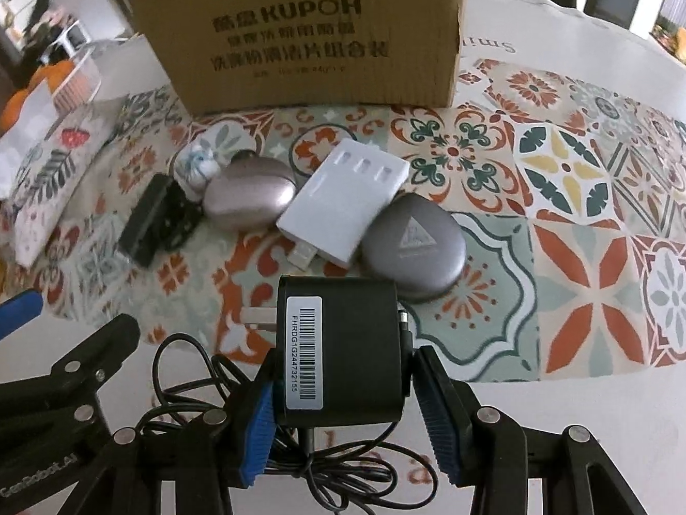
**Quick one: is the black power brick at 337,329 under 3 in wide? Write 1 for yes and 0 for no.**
1

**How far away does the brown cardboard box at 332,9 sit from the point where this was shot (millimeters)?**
146 mm.

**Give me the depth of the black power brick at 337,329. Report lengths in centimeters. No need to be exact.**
10 cm.

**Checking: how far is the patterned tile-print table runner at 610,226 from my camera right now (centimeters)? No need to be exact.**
17 cm.

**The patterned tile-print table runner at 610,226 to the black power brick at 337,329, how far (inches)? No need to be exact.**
8 in.

